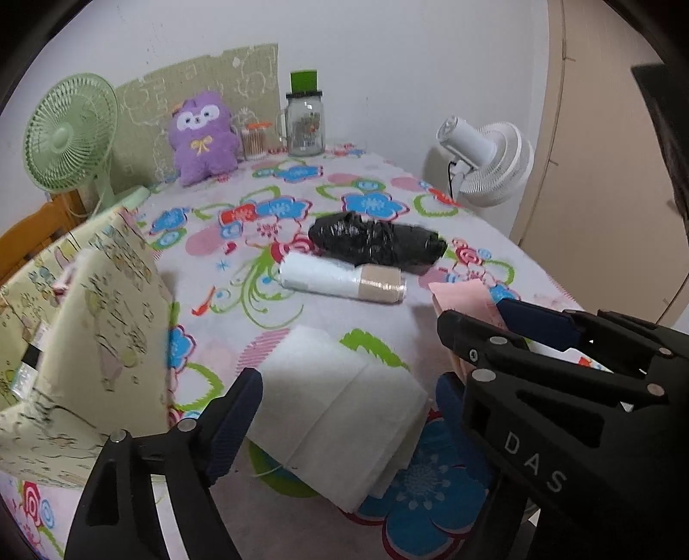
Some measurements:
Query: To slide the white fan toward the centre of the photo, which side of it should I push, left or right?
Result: Right.
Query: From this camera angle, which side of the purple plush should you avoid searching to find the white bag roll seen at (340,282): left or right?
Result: Left.
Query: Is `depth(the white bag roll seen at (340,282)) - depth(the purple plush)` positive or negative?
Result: Negative.
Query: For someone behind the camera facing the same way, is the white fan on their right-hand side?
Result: Yes.
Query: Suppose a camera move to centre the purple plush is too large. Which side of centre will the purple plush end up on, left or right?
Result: Right.
